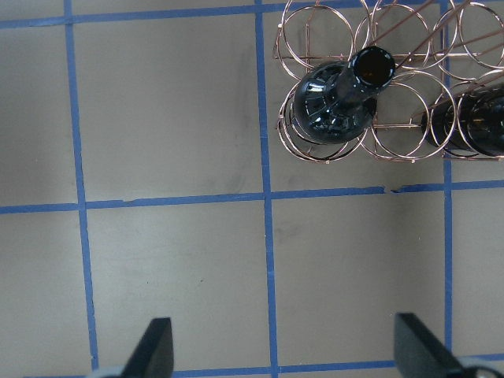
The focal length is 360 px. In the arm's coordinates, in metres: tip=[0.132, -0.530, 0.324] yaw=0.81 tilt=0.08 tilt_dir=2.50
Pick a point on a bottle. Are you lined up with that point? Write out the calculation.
Bottle: at (335, 98)
Going straight down, the gripper lands at: (266, 228)
Gap right in the image: about 0.049 m
Gap up in the image: about 0.124 m
Image right, in the arm's axes = (cos(yaw), sin(yaw)) = (cos(0.81), sin(0.81)) = (0.689, 0.724)
Image up, in the arm's axes = (-sin(yaw), cos(yaw)) = (-0.724, 0.689)
Move = gap right * image right + gap up * image up = 0.049 * (0.689, 0.724) + 0.124 * (-0.724, 0.689) = (-0.056, 0.121) m
New position = tip + move = (0.132, -0.530) + (-0.056, 0.121) = (0.076, -0.409) m
Distance to move = sqrt((-0.056)^2 + 0.121^2) = 0.133 m
Lined up (within 0.02 m)? 0.133 >= 0.02, so no
